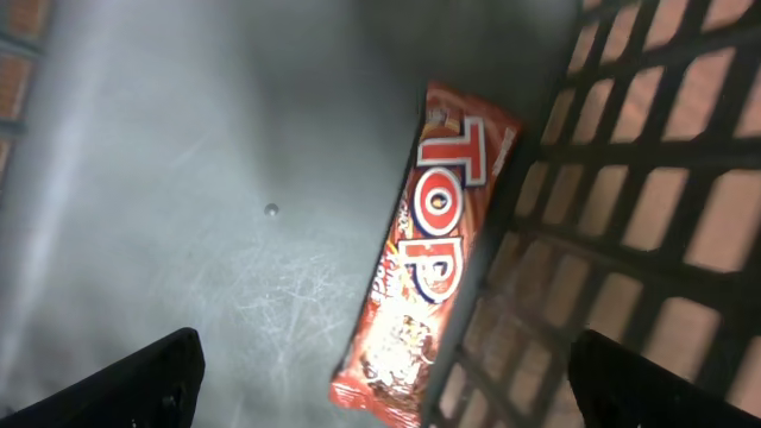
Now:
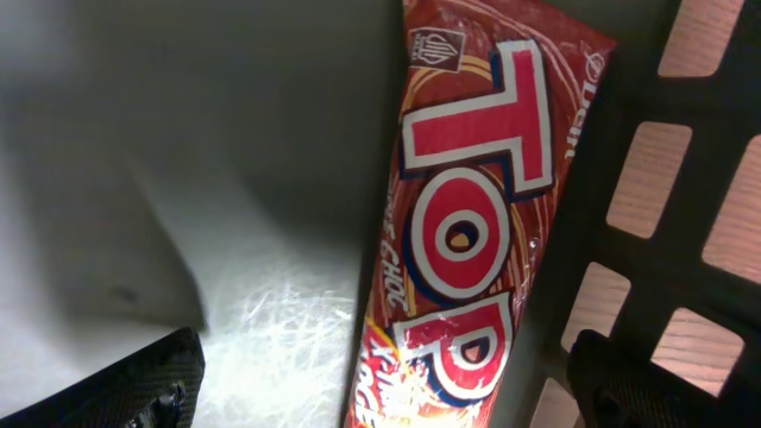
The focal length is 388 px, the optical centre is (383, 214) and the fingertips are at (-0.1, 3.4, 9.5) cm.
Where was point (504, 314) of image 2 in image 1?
[458, 250]
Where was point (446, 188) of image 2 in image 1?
[433, 176]
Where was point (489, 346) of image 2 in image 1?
[448, 268]
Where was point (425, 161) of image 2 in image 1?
[425, 162]
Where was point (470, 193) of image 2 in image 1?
[444, 180]
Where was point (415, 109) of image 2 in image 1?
[425, 139]
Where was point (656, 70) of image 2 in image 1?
[544, 141]
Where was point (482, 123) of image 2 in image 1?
[453, 149]
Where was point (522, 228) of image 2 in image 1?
[469, 205]
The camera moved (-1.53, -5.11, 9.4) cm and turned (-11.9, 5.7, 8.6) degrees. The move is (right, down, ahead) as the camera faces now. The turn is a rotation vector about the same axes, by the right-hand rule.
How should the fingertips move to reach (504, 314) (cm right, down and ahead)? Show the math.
Same point in image 1: (458, 250)
Lens distortion: small
With the camera's turn undone = (458, 250) rotated by (11.9, -5.7, -8.6) degrees = (417, 161)
Shift in y = 161 - 314 = -153 px
Pixels from centre = 161 - 214 = -53 px
Depth = (focal length * move down - pixels from centre * move ahead) / shift = (388 * (-5.11) - (-53) * 9.4) / (-153) = (-1982.68 - (-498.2)) / (-153) = -1484.48 / (-153) = 9.7 cm
Right of the camera = (x - centre x) * depth / focal length = (504 - 383) * 9.7 / 388 = 3.0 cm
Down from the camera = (y - centre y) * depth / focal length = (314 - 214) * 9.7 / 388 = 2.5 cm
Offset = (right, down, depth) - fingertips = (3.0, 2.5, 9.7) - (-0.1, 3.4, 9.5) = (3.1, -0.9, 0.2) cm
Between the fingers? maybe
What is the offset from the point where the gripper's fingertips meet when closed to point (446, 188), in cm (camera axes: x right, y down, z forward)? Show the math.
Same point in image 1: (433, 176)
Lens distortion: small
With the camera's turn undone = (433, 176) rotated by (11.9, -5.7, -8.6) degrees = (383, 88)
Shift in y = 88 - 188 = -100 px
Pixels from centre = 88 - 214 = -126 px
Depth = (focal length * move down - pixels from centre * move ahead) / shift = (388 * (-5.11) - (-126) * 9.4) / (-100) = (-1982.68 - (-1184.4)) / (-100) = -798.28 / (-100) = 8.0 cm
Right of the camera = (x - centre x) * depth / focal length = (446 - 383) * 8.0 / 388 = 1.3 cm
Down from the camera = (y - centre y) * depth / focal length = (188 - 214) * 8.0 / 388 = -0.5 cm
Offset = (right, down, depth) - fingertips = (1.3, -0.5, 8.0) - (-0.1, 3.4, 9.5) = (1.4, -3.9, -1.5) cm
Between the fingers? no
